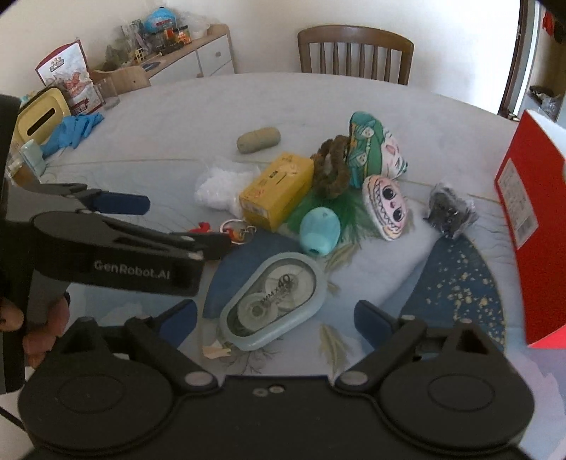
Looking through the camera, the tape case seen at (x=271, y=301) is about 6.6 inches away.
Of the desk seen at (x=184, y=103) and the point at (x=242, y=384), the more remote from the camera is the desk seen at (x=184, y=103).
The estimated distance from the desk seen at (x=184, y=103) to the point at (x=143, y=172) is 7.7 inches.
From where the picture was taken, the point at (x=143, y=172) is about 11.3 inches away.
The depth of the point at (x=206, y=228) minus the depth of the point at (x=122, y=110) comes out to -8.9 inches.
